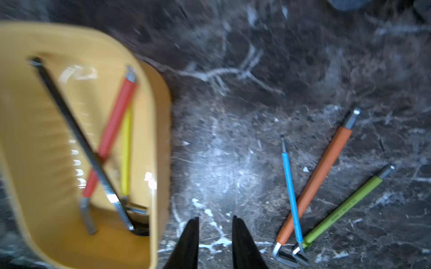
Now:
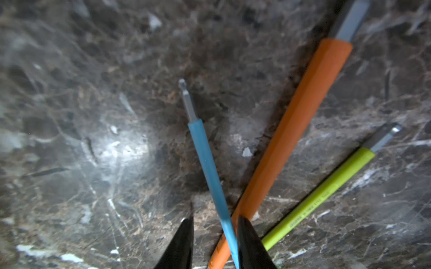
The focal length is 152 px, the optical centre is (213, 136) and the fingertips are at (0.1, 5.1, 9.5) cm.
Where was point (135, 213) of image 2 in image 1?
[246, 192]
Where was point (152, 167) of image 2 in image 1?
[260, 170]
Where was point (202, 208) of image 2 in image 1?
[278, 197]
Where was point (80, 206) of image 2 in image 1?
[225, 183]
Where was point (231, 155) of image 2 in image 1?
[297, 169]
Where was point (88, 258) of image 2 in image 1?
[215, 215]
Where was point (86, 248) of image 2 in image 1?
[217, 208]
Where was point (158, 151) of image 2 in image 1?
[265, 163]
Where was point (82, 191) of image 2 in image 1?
[229, 176]
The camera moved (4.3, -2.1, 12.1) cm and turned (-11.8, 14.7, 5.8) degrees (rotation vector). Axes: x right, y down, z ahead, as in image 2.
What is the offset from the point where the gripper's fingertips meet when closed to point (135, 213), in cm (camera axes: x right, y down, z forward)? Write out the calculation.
Same point in image 1: (246, 192)
Lens distortion: small
Without the rotation = (246, 192) rotated by (11.8, -14.7, -5.8) degrees = (209, 156)
Parallax in x = 209 − 135 = 74 px
Pixels from centre = 209 − 213 = -4 px
Depth = (focal length × move right − pixels from centre × move ahead) / parallax = (152 × 4.3 − (-4) × 12.1) / 74 = (653.6 − (-48.4)) / 74 = 702 / 74 = 9.5 cm
Right of the camera ≈ -4.9 cm
Down from the camera ≈ 4.5 cm
Offset = (right, down, depth) − fingertips = (-4.9, 4.5, 9.5) − (0.1, 5.1, 9.5) = (-5.0, -0.6, 0.0) cm
Is that point where the fingertips would close? maybe
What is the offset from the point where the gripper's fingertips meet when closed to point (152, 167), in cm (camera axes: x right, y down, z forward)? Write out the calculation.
Same point in image 1: (260, 170)
Lens distortion: small
Without the rotation = (260, 170) rotated by (11.8, -14.7, -5.8) degrees = (220, 135)
Parallax in x = 220 − 152 = 68 px
Pixels from centre = 220 − 213 = 7 px
Depth = (focal length × move right − pixels from centre × move ahead) / parallax = (152 × 4.3 − 7 × 12.1) / 68 = (653.6 − 84.7) / 68 = 568.9 / 68 = 8.4 cm
Right of the camera = (x − centre x) × depth / focal length = (152 − 213) × 8.4 / 152 = -3.4 cm
Down from the camera = (y − centre y) × depth / focal length = (167 − 136) × 8.4 / 152 = 1.7 cm
Offset = (right, down, depth) − fingertips = (-3.4, 1.7, 8.4) − (0.1, 5.1, 9.5) = (-3.5, -3.4, -1.1) cm
Is that point where the fingertips would close? no
